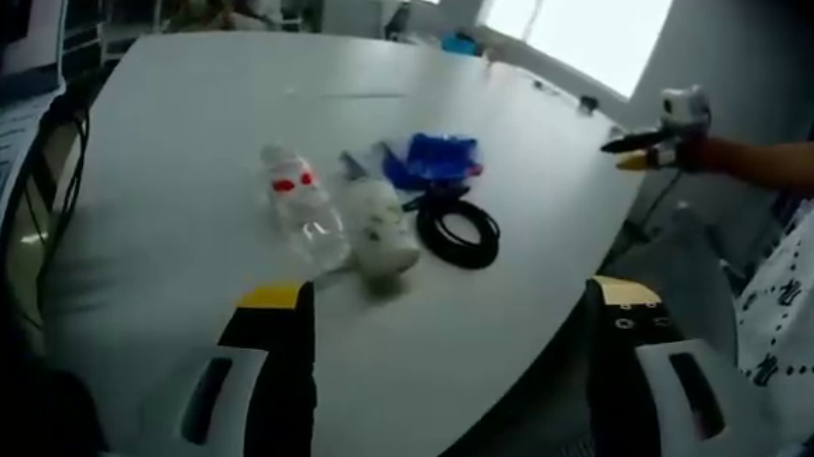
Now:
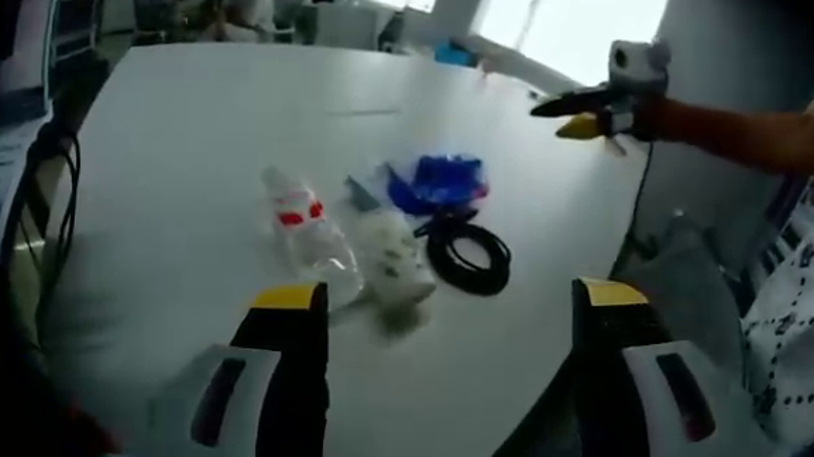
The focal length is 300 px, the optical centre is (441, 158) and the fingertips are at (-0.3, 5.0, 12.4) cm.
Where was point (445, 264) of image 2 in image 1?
[433, 238]
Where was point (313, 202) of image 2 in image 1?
[305, 171]
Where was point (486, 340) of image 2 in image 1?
[470, 313]
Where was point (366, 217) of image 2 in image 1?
[354, 186]
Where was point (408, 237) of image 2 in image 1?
[395, 206]
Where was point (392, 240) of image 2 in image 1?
[379, 207]
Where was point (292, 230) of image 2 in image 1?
[285, 198]
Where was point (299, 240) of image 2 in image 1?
[291, 208]
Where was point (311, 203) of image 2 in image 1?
[303, 171]
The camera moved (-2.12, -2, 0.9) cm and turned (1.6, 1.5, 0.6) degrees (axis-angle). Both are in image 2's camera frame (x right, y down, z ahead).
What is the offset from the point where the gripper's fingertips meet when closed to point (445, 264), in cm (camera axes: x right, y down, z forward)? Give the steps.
In image 1: (433, 238)
Lens distortion: small
Without the rotation = (433, 238) rotated by (-1.6, -1.5, -0.6) degrees = (426, 247)
Disparity in x = 426 - 445 = -19 px
Pixels from centre = 426 - 441 = -15 px
Depth = (focal length × move right - pixels from centre × move ahead) / disparity = (300 × (-2.12) - (-15) × 0.9) / (-19) = (-636 - (-13.5)) / (-19) = -622.5 / (-19) = 32.8 cm
Right of the camera ≈ 0.4 cm
Down from the camera ≈ 12.1 cm
Offset = (right, down, depth) - fingertips = (0.4, 12.1, 32.8) - (-0.3, 5.0, 12.4) = (0.7, 7.1, 20.4) cm
Would the fingertips close on that exact spot? no
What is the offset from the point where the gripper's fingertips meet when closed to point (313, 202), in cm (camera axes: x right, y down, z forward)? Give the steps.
In image 1: (305, 171)
Lens distortion: too large to triangulate
Estimated depth ≈ 26.9 cm
Right of the camera ≈ -12.4 cm
Down from the camera ≈ 4.3 cm
Offset = (right, down, depth) - fingertips = (-12.4, 4.3, 26.9) - (-0.3, 5.0, 12.4) = (-12.1, -0.7, 14.5) cm
Would the fingertips close on that exact spot? no
